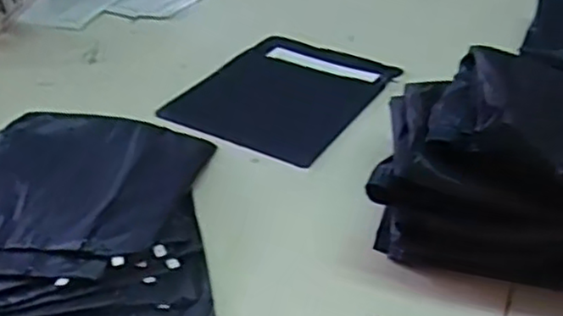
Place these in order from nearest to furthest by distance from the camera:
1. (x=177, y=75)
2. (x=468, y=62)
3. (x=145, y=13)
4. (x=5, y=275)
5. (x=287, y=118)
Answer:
(x=5, y=275) < (x=468, y=62) < (x=287, y=118) < (x=177, y=75) < (x=145, y=13)

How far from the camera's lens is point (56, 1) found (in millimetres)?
1576

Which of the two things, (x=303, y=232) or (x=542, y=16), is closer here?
(x=303, y=232)

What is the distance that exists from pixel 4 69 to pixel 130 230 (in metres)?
0.524

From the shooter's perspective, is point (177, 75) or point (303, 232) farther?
point (177, 75)

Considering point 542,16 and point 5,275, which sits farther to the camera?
point 542,16

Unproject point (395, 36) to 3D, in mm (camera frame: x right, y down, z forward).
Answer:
(220, -235, 1289)

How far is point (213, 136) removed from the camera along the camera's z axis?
96.5cm

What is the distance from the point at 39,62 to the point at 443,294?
2.651 feet

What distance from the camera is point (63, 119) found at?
0.968 metres

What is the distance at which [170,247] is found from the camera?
0.754 meters

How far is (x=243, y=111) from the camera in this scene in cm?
103.6

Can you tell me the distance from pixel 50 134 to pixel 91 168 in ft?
0.401

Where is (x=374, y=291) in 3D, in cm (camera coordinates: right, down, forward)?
(10.0, 14.4, 71.6)

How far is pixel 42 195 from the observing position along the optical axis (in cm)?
83.4

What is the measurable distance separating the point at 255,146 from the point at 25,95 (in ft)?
1.354

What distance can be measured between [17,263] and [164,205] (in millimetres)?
178

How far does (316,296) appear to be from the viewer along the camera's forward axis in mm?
707

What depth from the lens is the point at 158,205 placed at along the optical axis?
2.640 ft

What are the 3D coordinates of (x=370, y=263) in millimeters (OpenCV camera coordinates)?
(100, 119, 748)

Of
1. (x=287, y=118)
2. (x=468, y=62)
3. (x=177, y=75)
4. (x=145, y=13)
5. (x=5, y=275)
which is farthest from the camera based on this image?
(x=145, y=13)

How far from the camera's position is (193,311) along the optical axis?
688mm

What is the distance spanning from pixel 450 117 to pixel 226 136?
0.376 m
